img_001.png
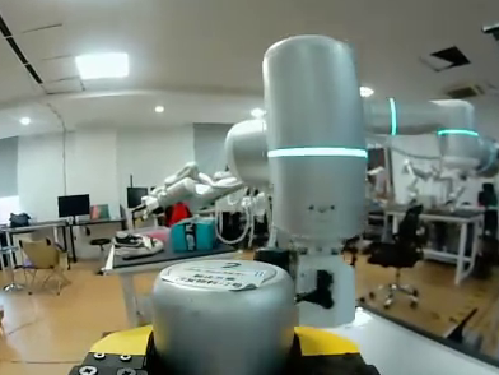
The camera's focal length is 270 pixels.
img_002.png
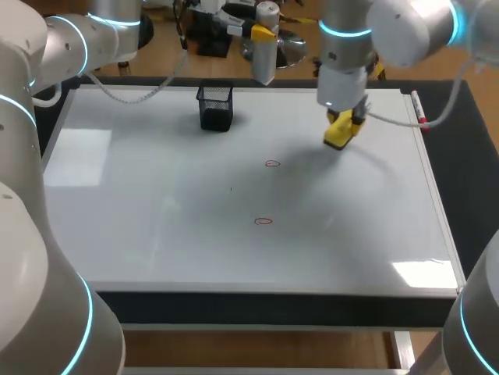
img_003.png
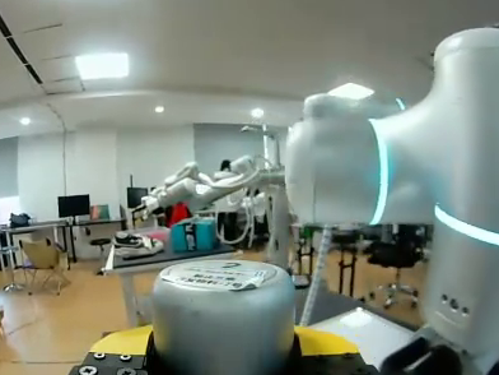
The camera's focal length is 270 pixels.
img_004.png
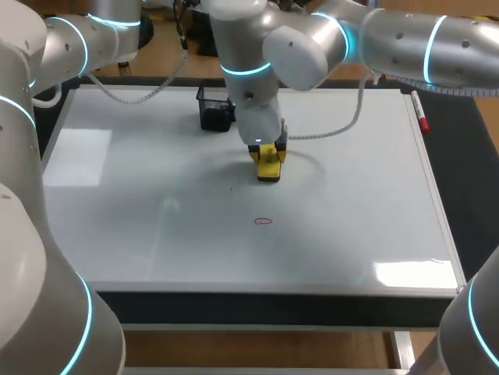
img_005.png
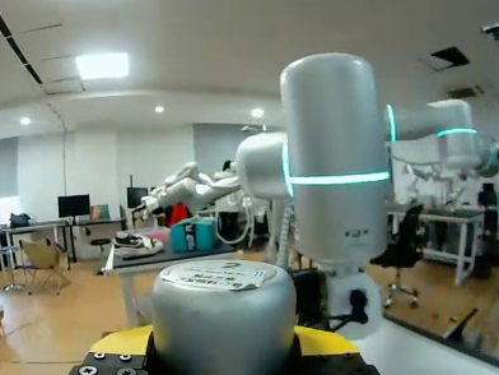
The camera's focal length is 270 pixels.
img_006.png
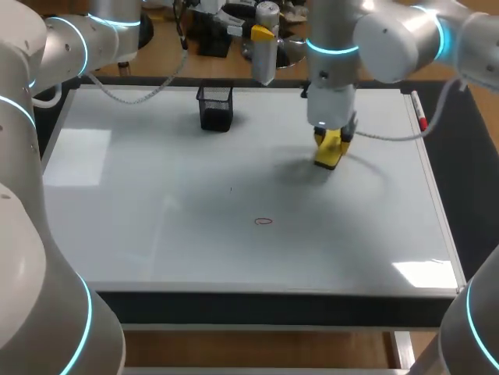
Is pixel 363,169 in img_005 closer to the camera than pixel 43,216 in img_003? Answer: Yep.
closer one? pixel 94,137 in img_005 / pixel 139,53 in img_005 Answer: Pixel 139,53 in img_005.
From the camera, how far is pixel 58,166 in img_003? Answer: 3.975 m.
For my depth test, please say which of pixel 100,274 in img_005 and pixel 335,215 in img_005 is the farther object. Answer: Pixel 100,274 in img_005.
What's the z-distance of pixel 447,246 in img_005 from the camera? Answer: 2.879 m.
